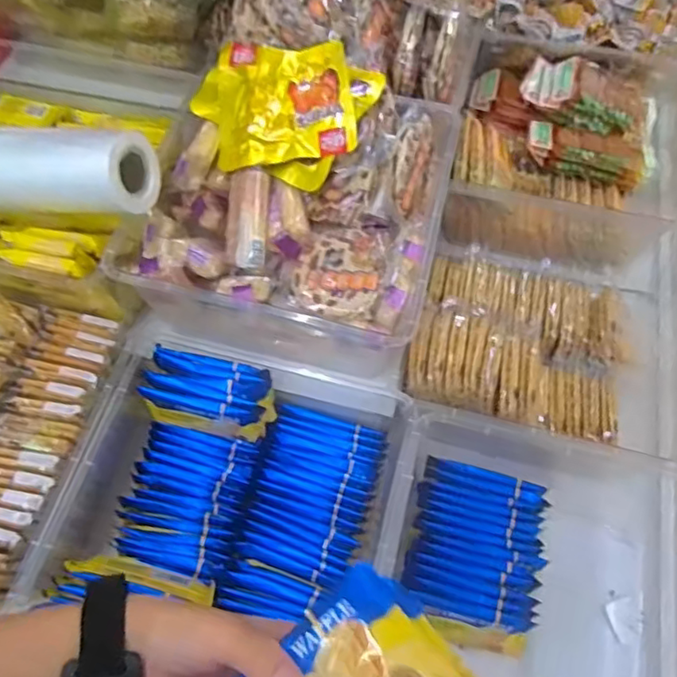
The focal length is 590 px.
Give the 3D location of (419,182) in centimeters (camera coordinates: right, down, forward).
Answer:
(8.1, -15.7, 59.2)

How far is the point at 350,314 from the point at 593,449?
12.34 inches

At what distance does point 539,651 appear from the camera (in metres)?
0.60

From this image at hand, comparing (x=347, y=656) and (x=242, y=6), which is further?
(x=242, y=6)

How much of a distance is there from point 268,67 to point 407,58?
153 mm

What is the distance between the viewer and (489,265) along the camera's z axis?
74.7 cm

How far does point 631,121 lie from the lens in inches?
31.68

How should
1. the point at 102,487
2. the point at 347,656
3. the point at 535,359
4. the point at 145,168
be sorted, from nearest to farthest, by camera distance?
the point at 347,656 → the point at 145,168 → the point at 535,359 → the point at 102,487

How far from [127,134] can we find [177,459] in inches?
13.03

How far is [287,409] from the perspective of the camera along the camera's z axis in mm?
648

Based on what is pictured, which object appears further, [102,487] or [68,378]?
[102,487]

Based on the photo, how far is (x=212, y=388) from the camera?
61.1 centimetres

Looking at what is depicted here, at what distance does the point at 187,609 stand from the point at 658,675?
0.53m

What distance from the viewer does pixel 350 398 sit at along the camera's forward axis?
2.102 ft

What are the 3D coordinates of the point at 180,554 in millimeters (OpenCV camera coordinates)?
(-156, 214, 584)

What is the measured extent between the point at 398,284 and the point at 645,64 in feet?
1.83

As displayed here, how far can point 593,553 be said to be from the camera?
0.64 m

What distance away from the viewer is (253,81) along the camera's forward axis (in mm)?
575

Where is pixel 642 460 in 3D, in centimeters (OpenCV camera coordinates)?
(33.5, 13.4, 64.9)

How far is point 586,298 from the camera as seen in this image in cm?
72.2

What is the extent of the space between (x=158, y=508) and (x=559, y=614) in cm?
43.3

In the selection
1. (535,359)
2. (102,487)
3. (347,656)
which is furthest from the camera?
(102,487)
